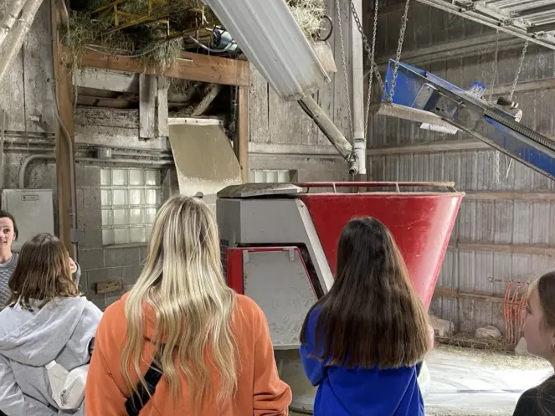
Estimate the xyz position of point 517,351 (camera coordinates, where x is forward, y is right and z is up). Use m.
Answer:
(7.26, 2.76, -1.65)

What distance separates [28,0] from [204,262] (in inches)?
158

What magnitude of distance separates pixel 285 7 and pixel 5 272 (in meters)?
2.63

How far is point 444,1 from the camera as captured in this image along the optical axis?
14.0ft

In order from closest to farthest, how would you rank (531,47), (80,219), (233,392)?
(233,392), (80,219), (531,47)

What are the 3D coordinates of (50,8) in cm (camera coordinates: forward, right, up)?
(612, -217, 190)

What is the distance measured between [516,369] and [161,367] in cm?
603

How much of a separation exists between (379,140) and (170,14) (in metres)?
4.19

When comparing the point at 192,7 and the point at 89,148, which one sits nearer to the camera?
the point at 192,7

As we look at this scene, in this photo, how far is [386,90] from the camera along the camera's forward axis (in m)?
4.36

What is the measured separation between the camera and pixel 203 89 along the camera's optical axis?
7.72 meters

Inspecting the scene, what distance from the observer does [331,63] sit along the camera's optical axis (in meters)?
5.58

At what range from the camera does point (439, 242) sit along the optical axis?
4567 mm

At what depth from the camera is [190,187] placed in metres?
6.97

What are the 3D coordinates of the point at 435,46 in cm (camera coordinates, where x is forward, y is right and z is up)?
(824, 201, 205)

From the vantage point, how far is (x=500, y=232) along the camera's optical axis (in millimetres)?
7839

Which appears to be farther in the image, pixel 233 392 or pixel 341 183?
pixel 341 183

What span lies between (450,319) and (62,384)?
272 inches

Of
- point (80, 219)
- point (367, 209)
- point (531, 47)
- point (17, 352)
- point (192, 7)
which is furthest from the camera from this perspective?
point (531, 47)

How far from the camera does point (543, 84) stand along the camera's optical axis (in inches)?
290

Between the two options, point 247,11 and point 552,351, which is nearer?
point 552,351

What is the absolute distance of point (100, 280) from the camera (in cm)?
650

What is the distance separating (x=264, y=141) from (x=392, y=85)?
148 inches
